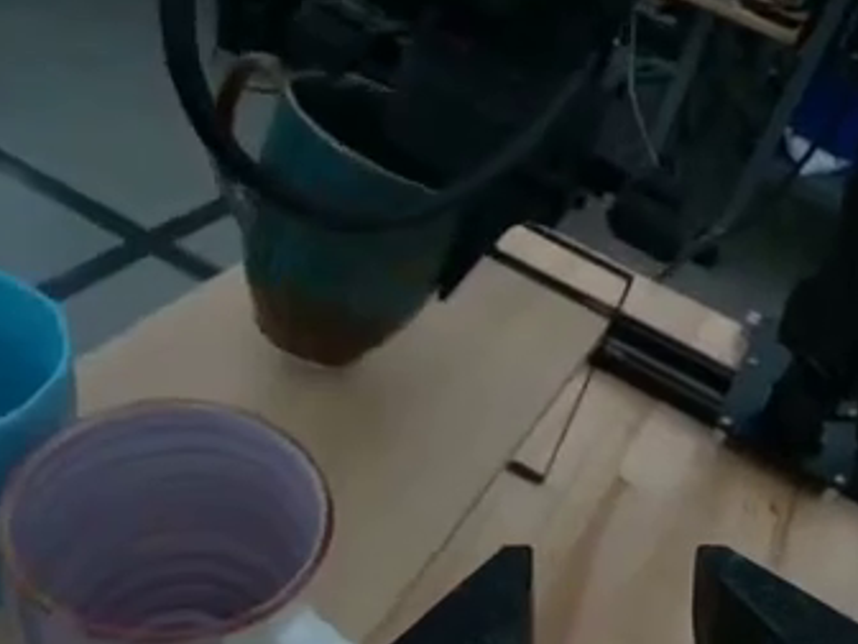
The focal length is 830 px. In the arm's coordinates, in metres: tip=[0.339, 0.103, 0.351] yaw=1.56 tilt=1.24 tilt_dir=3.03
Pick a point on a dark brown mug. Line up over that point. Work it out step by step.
Dark brown mug: pixel (333, 284)
Where the gripper would land: below the image
Error right in the image: about -0.078 m
Error up in the image: about 0.252 m
Image right, in the arm's axes = (cos(yaw), sin(yaw)) = (cos(1.56), sin(1.56)) = (0.011, 1.000)
Image up, in the arm's axes = (-sin(yaw), cos(yaw)) = (-1.000, 0.011)
Move = error right * image right + error up * image up = -0.078 * (0.011, 1.000) + 0.252 * (-1.000, 0.011) = (-0.253, -0.075) m
Target = tip + move = (0.339, 0.103) + (-0.253, -0.075) = (0.086, 0.028) m
Length of the move = sqrt((-0.253)^2 + (-0.075)^2) = 0.264 m
Already lined up (within 0.02 m)? 0.264 >= 0.02, so no
